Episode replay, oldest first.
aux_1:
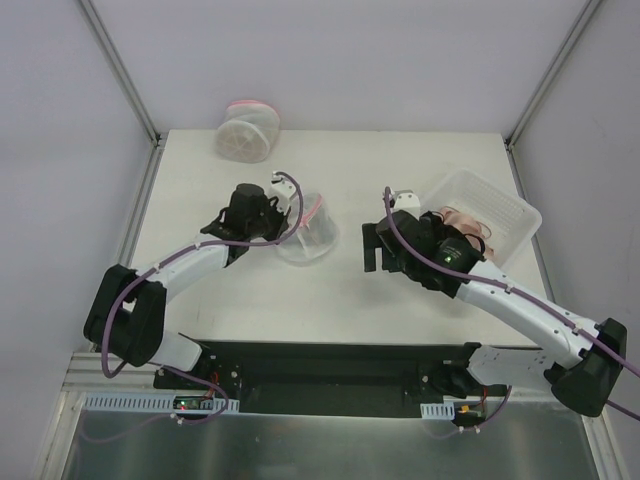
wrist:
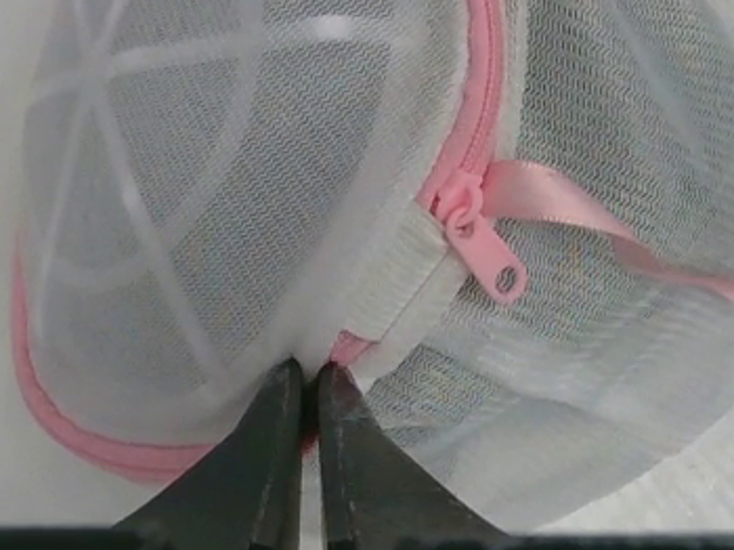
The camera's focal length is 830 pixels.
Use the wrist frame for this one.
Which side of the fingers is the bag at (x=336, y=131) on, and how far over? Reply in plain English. 0.5 cm to the right to line up with the bag at (x=336, y=131).
